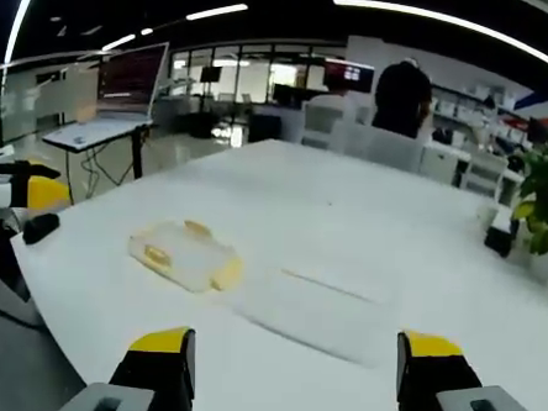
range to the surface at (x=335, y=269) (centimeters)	39.1
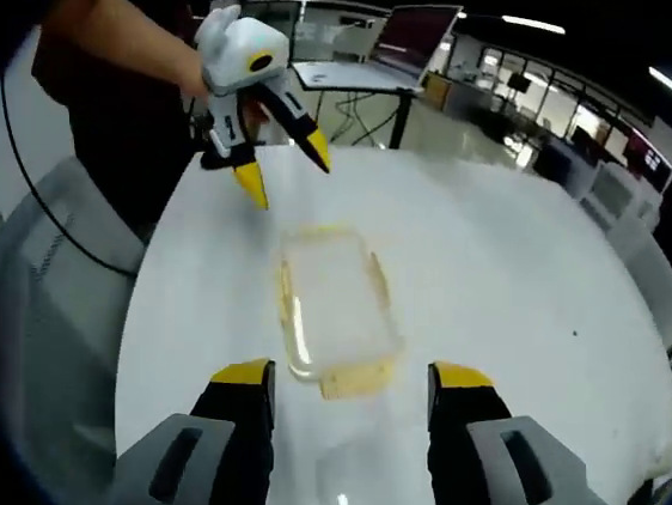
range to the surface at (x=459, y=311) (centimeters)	25.9
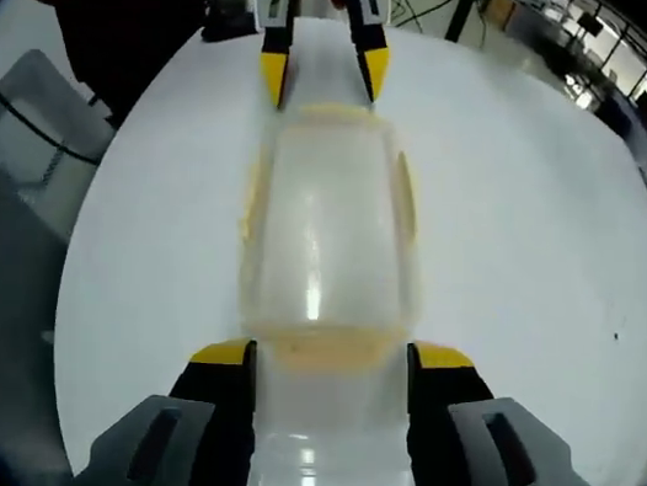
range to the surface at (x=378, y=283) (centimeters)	15.9
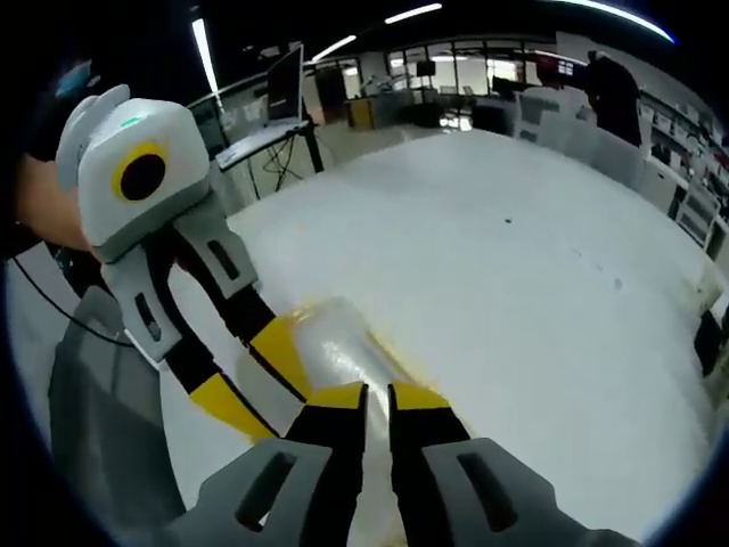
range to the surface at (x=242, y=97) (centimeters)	360.9
